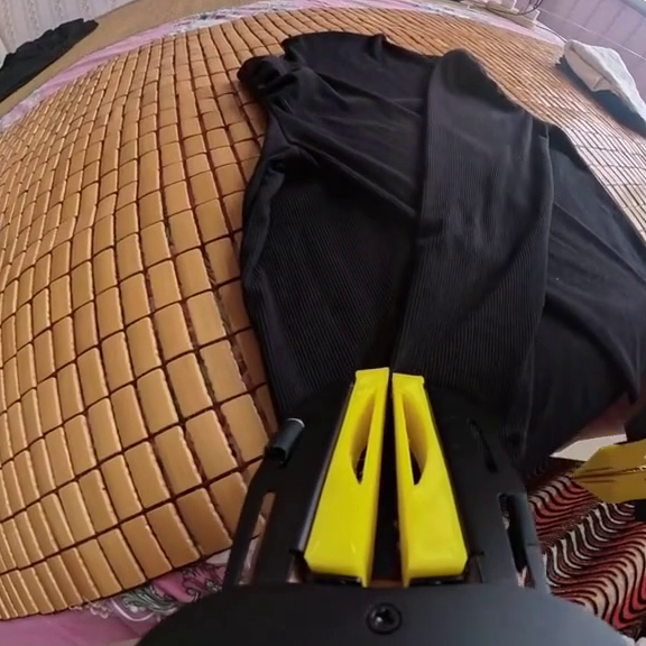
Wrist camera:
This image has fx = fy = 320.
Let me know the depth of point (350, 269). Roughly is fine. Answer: 24 centimeters.
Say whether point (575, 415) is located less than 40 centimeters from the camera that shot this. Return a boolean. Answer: true
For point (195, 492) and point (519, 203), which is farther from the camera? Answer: It would be point (519, 203).
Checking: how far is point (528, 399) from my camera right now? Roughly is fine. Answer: I'd say 19 centimeters.
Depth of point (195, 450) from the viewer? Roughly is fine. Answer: Its depth is about 19 centimeters.
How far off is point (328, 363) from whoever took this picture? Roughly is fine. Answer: Maybe 21 centimeters.
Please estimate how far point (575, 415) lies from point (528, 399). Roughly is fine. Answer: About 8 centimeters, straight-line.
